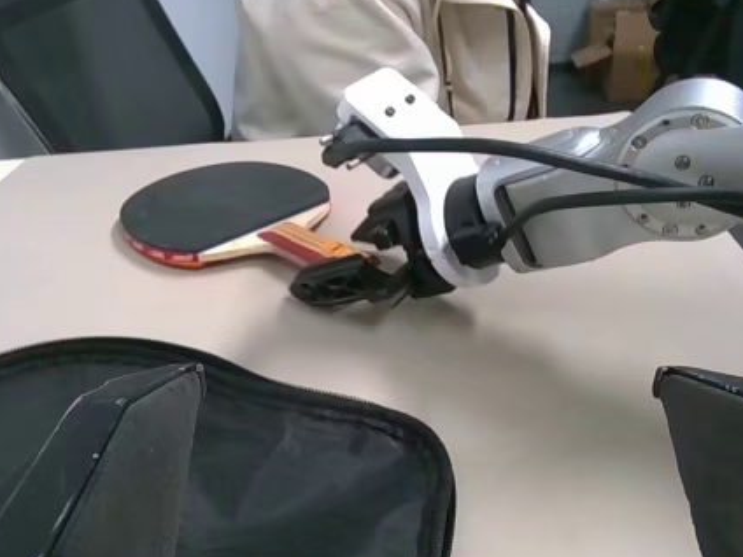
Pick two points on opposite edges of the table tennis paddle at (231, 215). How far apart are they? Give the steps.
Real size ≈ 16.9 cm
Edges: (121, 219), (328, 212)
Size in pixels = √((328 − 121)² + (219 − 212)²) = 207 px
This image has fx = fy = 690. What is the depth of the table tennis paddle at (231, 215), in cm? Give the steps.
Distance = focal length × real size / size in pixels = 690 × 16.9 / 207 = 56.3 cm
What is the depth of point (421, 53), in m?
0.93
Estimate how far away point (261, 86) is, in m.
1.03
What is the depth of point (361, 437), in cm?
31.0
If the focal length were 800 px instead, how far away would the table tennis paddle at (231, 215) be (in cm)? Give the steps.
Distance = focal length × real size / size in pixels = 800 × 16.9 / 207 = 65.3 cm
